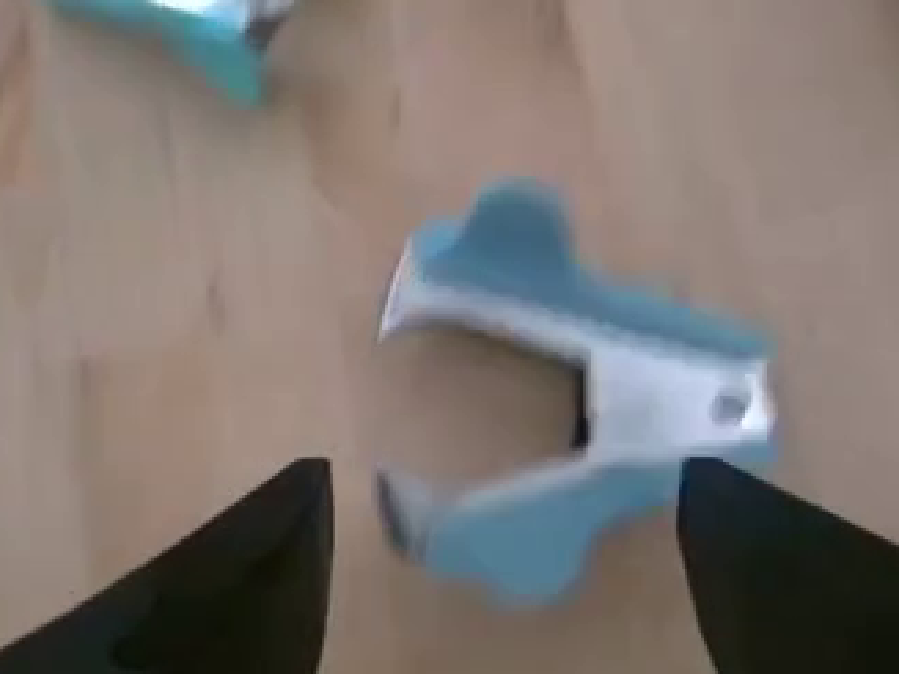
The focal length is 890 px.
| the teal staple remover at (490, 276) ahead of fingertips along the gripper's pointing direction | 3.7 centimetres |
